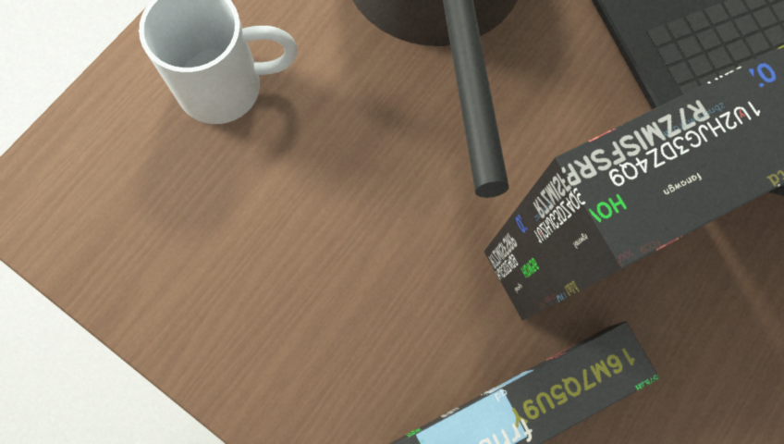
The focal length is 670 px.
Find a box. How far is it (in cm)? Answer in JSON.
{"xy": [644, 186], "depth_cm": 32.2}
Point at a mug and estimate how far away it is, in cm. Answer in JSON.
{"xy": [200, 44], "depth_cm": 55.4}
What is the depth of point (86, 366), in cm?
119.9
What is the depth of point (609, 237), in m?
0.315
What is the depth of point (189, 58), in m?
0.561
